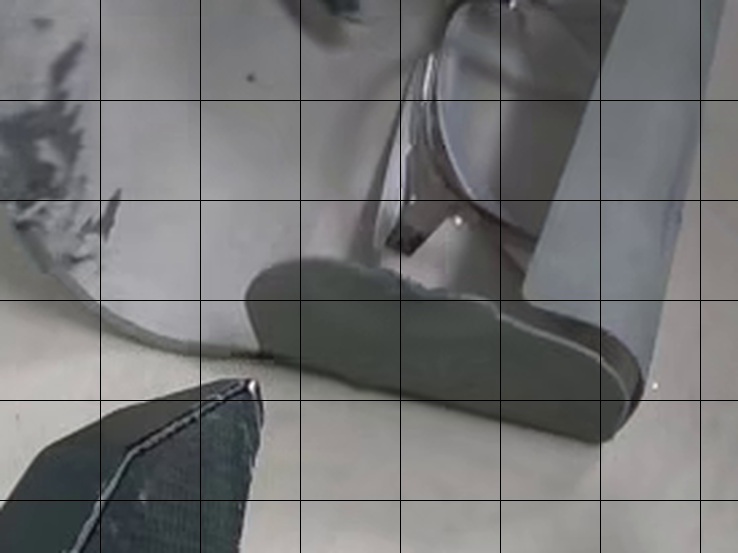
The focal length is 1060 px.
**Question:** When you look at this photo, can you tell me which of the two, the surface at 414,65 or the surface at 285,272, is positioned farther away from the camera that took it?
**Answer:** surface at 414,65

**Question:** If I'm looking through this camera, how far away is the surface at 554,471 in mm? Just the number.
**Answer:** 144

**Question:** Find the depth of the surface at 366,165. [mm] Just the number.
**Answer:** 187

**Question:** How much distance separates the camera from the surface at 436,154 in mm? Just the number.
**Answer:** 187

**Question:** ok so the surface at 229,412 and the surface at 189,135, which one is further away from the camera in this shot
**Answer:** surface at 189,135

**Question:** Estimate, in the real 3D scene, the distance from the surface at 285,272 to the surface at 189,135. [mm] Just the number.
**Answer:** 54

